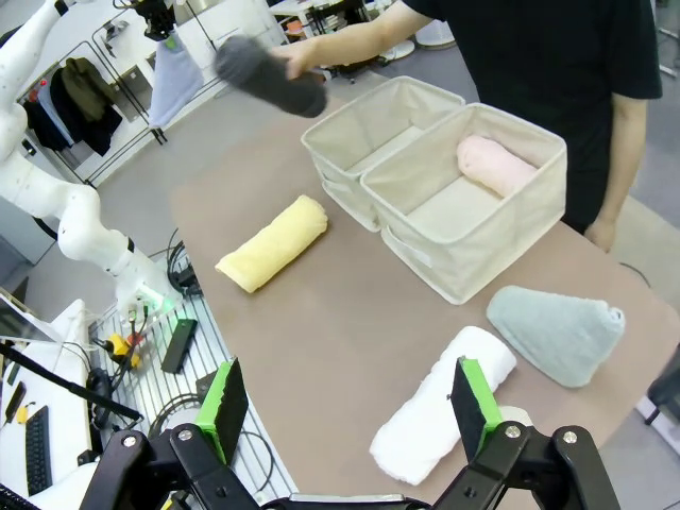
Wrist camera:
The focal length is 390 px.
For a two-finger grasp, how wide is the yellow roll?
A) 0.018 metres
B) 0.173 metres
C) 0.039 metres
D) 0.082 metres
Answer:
D) 0.082 metres
